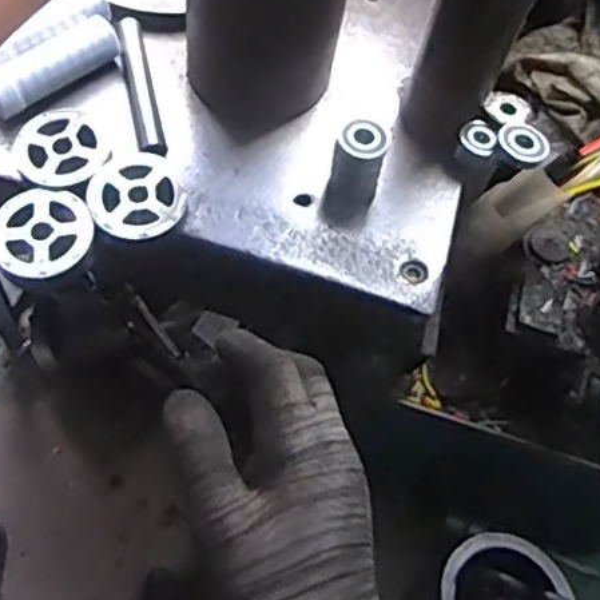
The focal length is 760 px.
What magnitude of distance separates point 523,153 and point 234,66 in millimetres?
242

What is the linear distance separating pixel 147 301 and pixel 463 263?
1.264 ft

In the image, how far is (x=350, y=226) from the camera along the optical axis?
62.5 centimetres

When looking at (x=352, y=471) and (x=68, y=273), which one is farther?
(x=68, y=273)

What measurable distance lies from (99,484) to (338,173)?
1.795 feet

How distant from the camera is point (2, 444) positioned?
966 millimetres

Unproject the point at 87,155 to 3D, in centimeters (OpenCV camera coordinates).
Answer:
(-17.3, -11.7, 59.8)

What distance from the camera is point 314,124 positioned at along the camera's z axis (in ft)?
2.204

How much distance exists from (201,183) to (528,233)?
31.1 centimetres

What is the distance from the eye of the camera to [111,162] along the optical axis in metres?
0.590

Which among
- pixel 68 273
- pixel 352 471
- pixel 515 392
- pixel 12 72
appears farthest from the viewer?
pixel 515 392

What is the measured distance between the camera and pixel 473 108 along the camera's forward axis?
657mm

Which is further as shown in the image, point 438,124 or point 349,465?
point 438,124

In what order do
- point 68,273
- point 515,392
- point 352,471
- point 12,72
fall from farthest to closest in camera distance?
point 515,392, point 12,72, point 68,273, point 352,471

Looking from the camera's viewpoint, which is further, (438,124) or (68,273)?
(438,124)

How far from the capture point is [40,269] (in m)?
0.552

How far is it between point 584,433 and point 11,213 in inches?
21.81

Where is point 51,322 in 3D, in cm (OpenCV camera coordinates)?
(-31.1, 2.8, 94.0)

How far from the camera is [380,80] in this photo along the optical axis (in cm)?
69.7

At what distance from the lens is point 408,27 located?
0.729 meters

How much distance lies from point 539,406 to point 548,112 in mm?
288

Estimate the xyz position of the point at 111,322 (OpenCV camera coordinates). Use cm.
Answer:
(-23.1, 2.6, 93.2)

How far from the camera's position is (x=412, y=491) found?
0.927 m
